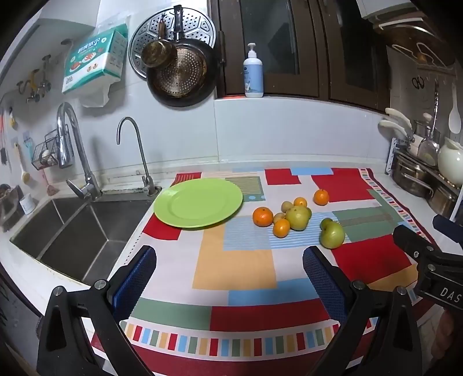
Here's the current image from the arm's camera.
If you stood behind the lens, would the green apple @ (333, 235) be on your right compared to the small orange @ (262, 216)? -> yes
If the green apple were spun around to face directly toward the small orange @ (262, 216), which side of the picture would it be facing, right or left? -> left
